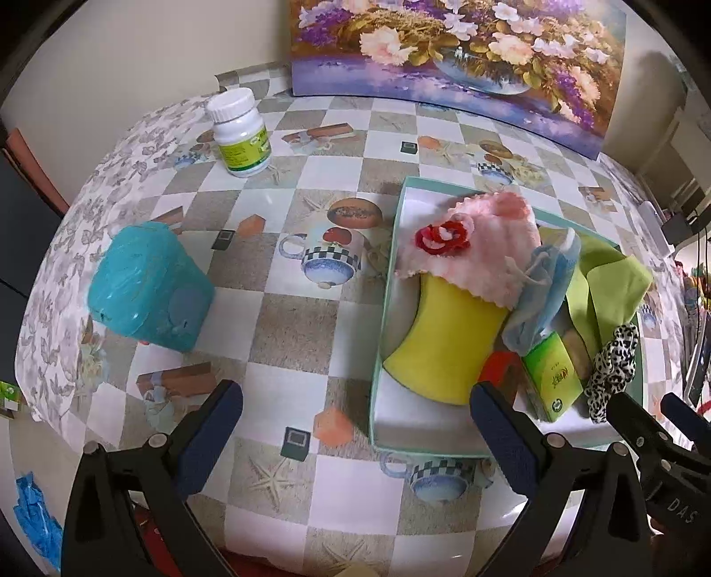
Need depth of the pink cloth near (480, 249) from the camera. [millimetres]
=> 214 millimetres
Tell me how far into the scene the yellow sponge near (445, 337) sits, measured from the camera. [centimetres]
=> 17.5 centimetres
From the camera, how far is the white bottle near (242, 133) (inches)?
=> 8.8 inches
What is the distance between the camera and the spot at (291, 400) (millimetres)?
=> 193 millimetres
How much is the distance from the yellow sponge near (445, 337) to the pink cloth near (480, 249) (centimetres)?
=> 9.4 centimetres
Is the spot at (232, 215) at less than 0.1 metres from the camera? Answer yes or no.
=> No
